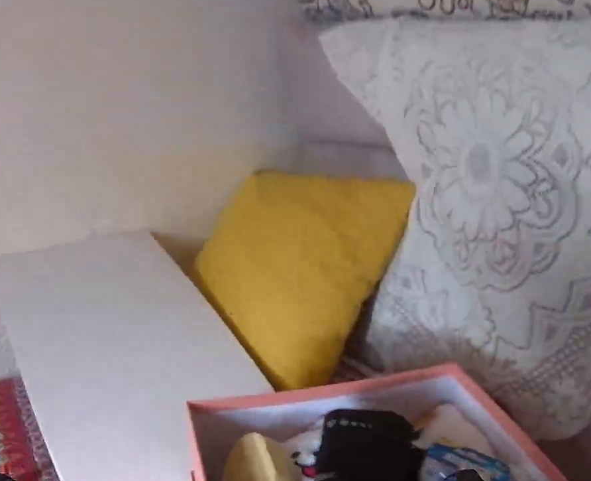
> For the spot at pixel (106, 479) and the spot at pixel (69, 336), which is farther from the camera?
the spot at pixel (69, 336)
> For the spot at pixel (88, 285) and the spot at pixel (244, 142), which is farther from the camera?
the spot at pixel (244, 142)
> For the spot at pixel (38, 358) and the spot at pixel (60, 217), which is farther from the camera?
the spot at pixel (60, 217)
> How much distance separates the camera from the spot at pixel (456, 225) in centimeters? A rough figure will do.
62 centimetres
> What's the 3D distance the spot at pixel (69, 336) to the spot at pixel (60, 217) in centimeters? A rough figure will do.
23 centimetres
